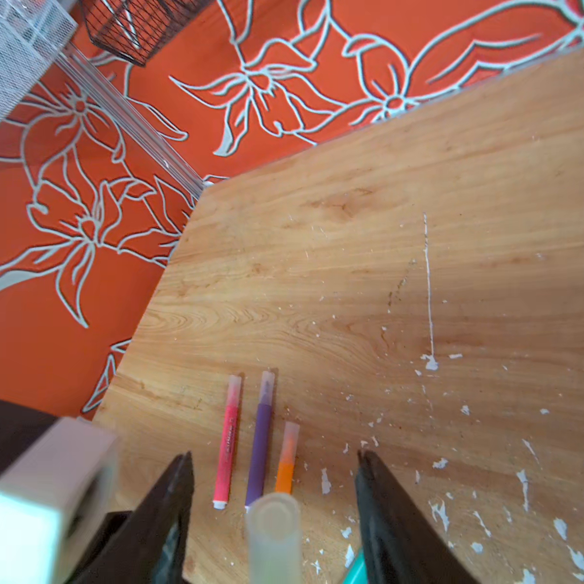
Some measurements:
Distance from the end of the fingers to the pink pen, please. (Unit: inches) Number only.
12.3
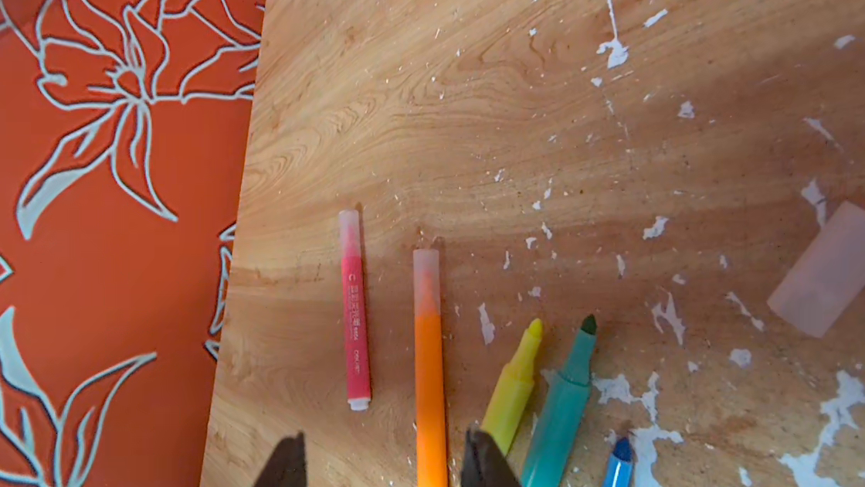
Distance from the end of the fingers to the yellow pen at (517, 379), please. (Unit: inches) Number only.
6.2
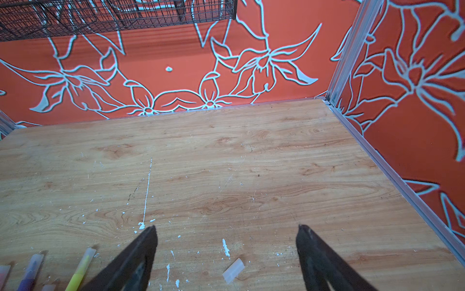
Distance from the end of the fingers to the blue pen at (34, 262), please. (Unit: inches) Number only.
17.0
